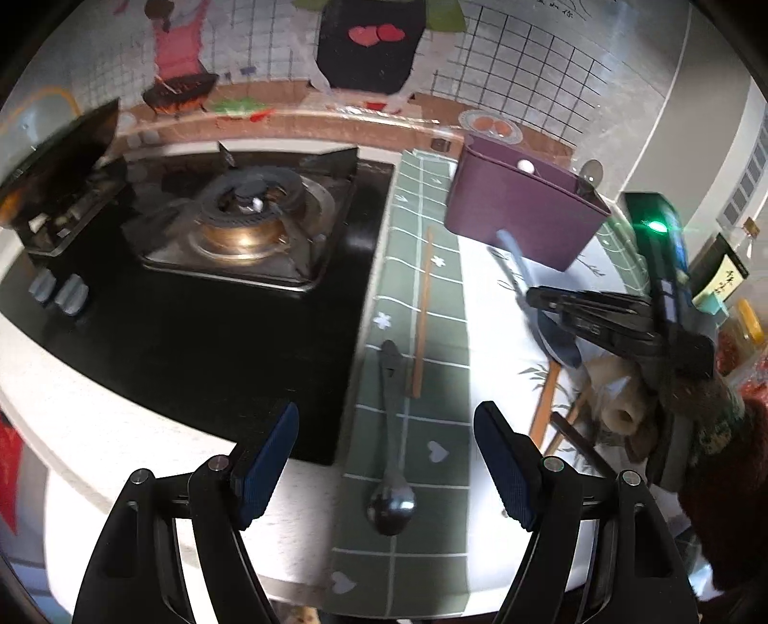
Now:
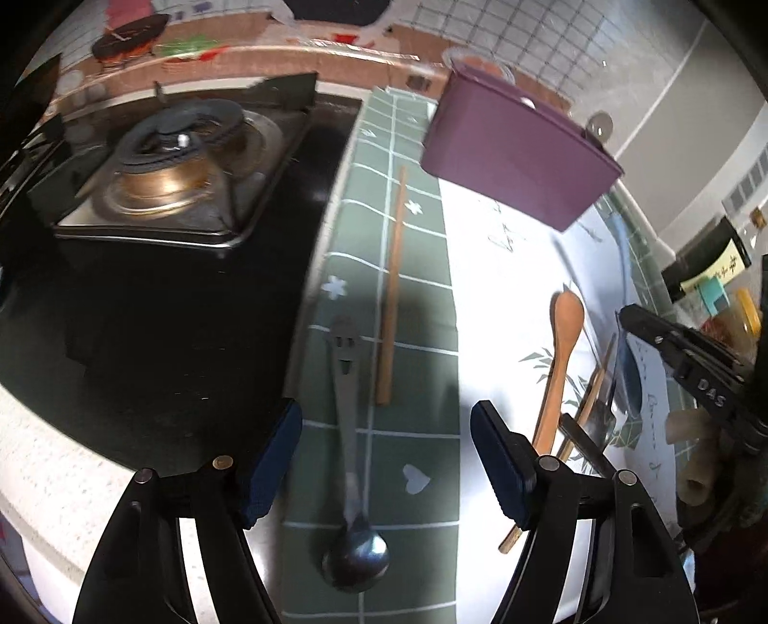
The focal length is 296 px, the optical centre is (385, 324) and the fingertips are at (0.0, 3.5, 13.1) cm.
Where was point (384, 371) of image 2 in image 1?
[417, 377]
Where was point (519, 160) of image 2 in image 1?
[521, 216]
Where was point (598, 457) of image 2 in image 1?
[589, 450]
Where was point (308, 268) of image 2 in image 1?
[363, 307]
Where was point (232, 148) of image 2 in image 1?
[297, 212]
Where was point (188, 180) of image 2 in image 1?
[265, 237]
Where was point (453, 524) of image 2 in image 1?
[465, 488]
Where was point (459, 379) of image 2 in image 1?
[470, 385]
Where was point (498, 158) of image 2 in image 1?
[504, 216]
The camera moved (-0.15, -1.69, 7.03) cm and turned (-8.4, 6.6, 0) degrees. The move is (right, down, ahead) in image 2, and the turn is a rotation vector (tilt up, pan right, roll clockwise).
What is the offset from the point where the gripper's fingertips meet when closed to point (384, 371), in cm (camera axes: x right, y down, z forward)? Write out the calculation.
Same point in image 1: (417, 377)
Lens distortion: small
With the camera's turn undone = (417, 377) rotated by (8.4, -6.6, 0) degrees = (382, 333)
Disparity in y = 333 - 371 = -38 px
Pixels from centre = 333 - 324 = 9 px
Depth = (focal length · move down - pixels from centre · move ahead) / disparity = (296 · (-1.69) - 9 · 7.03) / (-38) = (-500.24 - 63.27) / (-38) = -563.51 / (-38) = 14.8 cm
Right of the camera = (x - centre x) · depth / focal length = (384 - 385) · 14.8 / 296 = -0.1 cm
Down from the camera = (y - centre y) · depth / focal length = (371 - 324) · 14.8 / 296 = 2.4 cm
Offset = (right, down, depth) - fingertips = (-0.1, 2.4, 14.8) - (0.0, 3.5, 13.1) = (-0.1, -1.1, 1.7) cm
Between the fingers? no
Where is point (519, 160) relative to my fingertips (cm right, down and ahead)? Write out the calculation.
Same point in image 1: (521, 216)
Lens distortion: too large to triangulate
Depth by eye ≈ 21.3 cm
Right of the camera ≈ 11.9 cm
Down from the camera ≈ -14.6 cm
Offset = (right, down, depth) - fingertips = (11.9, -14.6, 21.3) - (0.0, 3.5, 13.1) = (11.9, -18.1, 8.2) cm
Between the fingers? no
